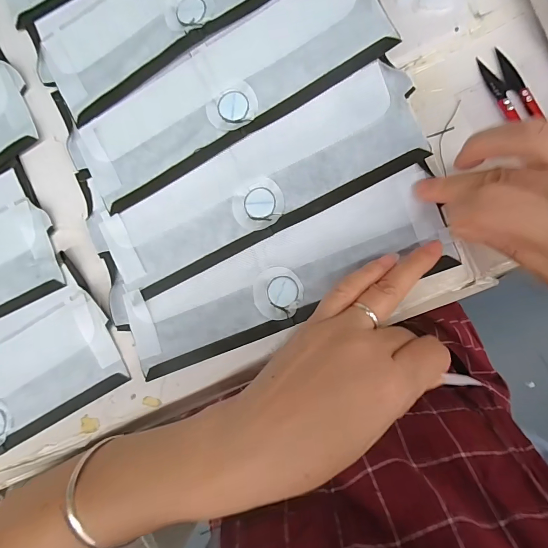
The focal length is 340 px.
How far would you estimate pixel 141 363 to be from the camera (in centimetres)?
25.9

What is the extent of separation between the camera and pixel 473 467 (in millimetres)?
212

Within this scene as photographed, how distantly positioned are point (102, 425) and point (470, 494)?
255mm

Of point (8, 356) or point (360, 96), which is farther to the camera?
point (8, 356)

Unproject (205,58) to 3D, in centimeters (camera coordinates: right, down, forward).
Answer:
(-4.9, -15.5, 24.4)

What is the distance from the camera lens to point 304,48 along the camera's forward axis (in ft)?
0.756

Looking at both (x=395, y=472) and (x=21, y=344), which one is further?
(x=21, y=344)

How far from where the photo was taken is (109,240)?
0.261 meters

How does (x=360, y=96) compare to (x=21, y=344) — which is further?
(x=21, y=344)

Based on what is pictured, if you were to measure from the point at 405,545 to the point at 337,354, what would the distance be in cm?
12.1

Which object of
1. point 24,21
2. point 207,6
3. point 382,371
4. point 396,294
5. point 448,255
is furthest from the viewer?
point 24,21

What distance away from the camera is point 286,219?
238 mm

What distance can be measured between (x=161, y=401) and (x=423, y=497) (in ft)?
0.604

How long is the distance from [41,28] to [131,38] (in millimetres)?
75

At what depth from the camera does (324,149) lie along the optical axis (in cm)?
22.9

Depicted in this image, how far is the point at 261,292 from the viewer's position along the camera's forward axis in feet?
0.790

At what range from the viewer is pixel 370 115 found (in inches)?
8.77

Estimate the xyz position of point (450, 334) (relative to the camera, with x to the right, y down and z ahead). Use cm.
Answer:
(21.6, 7.3, 40.8)

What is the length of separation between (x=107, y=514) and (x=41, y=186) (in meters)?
0.234

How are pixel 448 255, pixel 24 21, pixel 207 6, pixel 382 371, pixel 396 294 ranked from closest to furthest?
pixel 382 371
pixel 396 294
pixel 448 255
pixel 207 6
pixel 24 21

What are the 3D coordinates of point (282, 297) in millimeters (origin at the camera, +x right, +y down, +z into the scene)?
(6, 16, 239)

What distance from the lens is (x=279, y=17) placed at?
0.234 meters

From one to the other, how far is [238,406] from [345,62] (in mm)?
226
